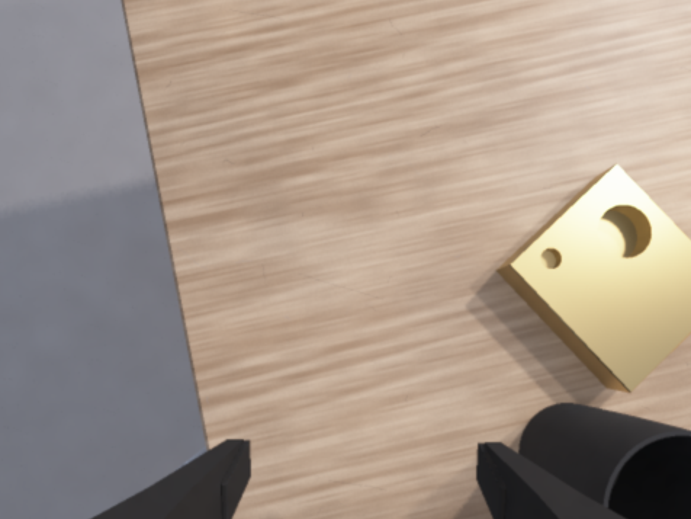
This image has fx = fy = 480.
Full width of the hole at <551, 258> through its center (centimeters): 1 cm
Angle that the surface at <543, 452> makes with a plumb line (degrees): 2 deg
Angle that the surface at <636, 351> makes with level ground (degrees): 0 deg
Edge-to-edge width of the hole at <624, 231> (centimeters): 2 cm
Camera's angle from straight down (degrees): 9 deg
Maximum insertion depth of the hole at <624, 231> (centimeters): 1 cm
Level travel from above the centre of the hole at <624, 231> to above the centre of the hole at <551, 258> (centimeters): 3 cm
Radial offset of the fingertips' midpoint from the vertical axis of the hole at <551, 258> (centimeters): 10 cm
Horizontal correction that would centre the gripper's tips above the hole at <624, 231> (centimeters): 14 cm
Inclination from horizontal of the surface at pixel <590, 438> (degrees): 89 deg
